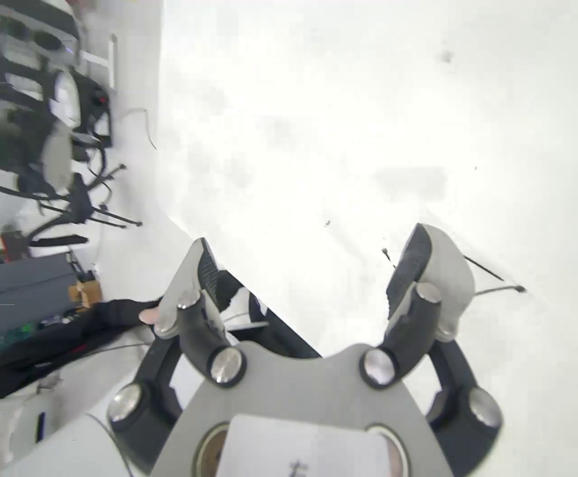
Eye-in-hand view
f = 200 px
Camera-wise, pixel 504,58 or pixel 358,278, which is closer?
Pixel 504,58.
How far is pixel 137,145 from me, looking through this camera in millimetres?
About 1930 millimeters.
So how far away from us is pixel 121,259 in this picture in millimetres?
About 2699 millimeters.
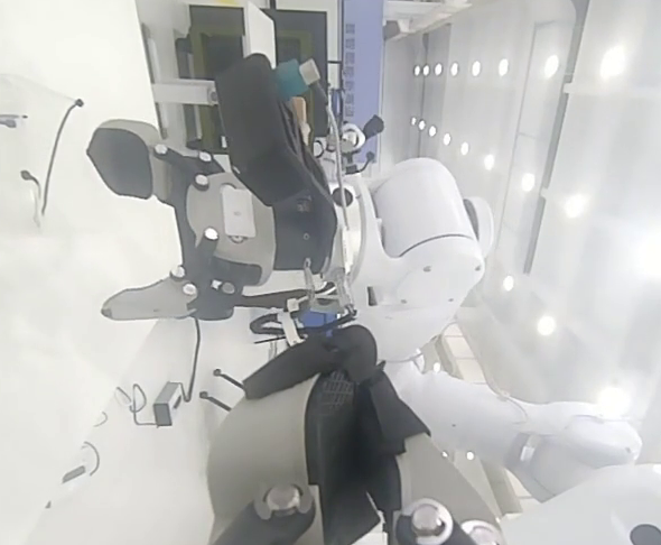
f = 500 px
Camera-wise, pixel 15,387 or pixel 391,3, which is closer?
Pixel 15,387.
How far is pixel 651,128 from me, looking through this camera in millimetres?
About 4721 millimeters.
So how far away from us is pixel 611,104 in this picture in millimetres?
About 5213 millimeters.
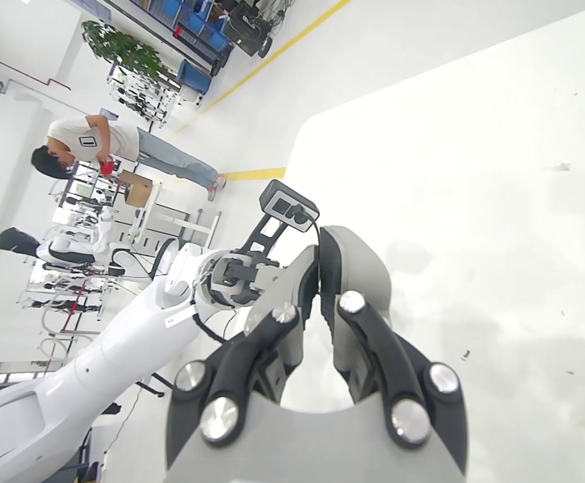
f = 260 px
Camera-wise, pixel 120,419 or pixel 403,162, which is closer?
Pixel 403,162.
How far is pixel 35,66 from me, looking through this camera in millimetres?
About 4825 millimeters.
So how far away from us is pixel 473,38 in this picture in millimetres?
About 1063 millimeters.
